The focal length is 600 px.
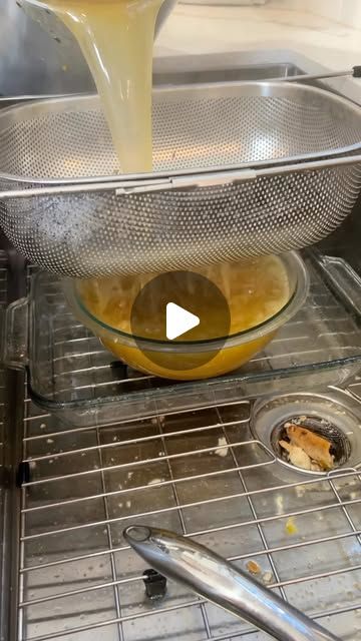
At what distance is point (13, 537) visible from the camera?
43 cm

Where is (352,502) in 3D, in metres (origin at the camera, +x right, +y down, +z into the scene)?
(0.13, 0.14, 0.46)

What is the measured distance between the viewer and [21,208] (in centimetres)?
46

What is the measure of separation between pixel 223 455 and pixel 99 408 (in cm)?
11

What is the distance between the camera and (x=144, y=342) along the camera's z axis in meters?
0.49

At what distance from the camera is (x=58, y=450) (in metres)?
0.50

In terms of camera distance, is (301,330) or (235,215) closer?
(235,215)

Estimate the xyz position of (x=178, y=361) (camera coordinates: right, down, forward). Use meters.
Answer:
(0.00, 0.03, 0.50)

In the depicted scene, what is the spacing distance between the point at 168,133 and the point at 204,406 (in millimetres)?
320

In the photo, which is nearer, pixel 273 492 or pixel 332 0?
pixel 273 492

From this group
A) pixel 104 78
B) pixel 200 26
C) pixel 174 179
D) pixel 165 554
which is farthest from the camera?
pixel 200 26

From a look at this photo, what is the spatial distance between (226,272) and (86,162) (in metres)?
0.22

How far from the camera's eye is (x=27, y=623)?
388 mm

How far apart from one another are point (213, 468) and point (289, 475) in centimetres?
6

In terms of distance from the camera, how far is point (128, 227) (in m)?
0.45

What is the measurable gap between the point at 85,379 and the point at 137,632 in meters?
0.23

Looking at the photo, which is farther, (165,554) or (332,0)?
(332,0)

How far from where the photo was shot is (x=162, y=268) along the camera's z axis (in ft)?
1.61

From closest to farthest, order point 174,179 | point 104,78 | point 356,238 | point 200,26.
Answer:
1. point 174,179
2. point 104,78
3. point 356,238
4. point 200,26

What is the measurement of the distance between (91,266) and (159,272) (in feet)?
0.23

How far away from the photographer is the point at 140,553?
35cm

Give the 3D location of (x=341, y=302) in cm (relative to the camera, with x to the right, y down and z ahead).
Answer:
(16, -2, 62)

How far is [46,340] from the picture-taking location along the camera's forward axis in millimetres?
574
